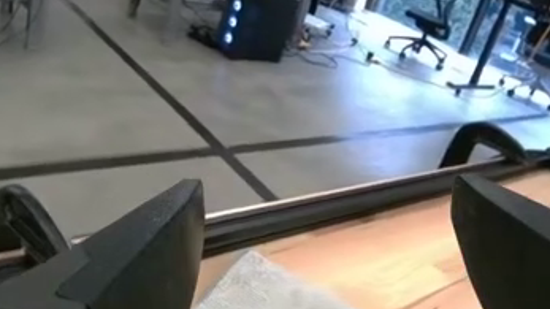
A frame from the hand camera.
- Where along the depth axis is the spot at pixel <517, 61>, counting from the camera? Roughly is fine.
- 450 cm
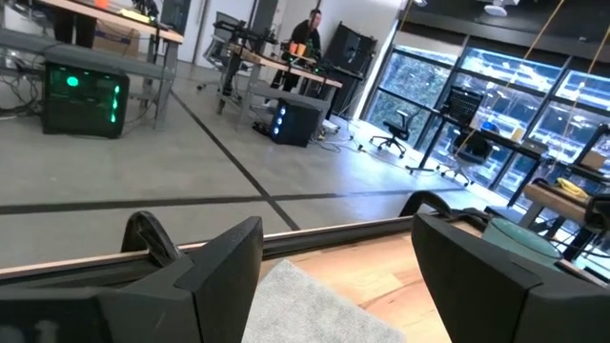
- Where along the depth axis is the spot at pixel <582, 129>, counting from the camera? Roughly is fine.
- 366 cm
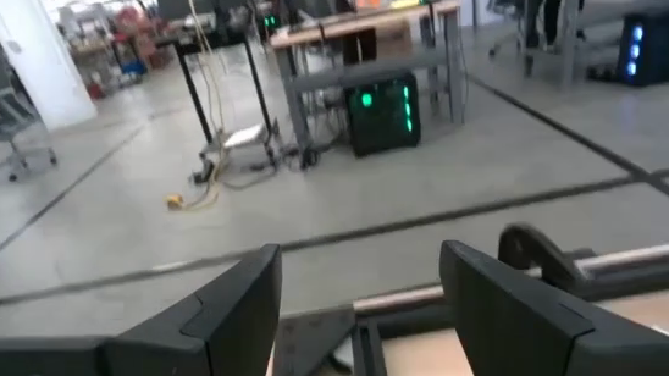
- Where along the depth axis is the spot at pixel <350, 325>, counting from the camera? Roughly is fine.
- 29 cm
